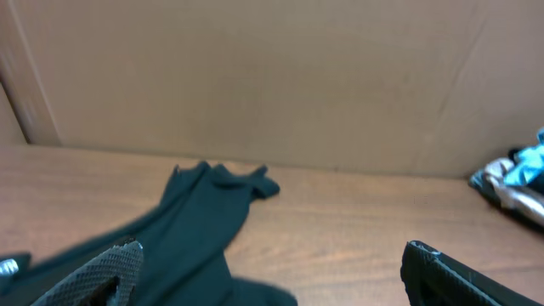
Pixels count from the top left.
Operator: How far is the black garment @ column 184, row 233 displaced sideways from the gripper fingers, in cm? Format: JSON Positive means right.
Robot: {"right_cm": -13.0}
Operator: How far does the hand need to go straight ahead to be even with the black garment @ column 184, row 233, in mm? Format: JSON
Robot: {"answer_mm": 239}
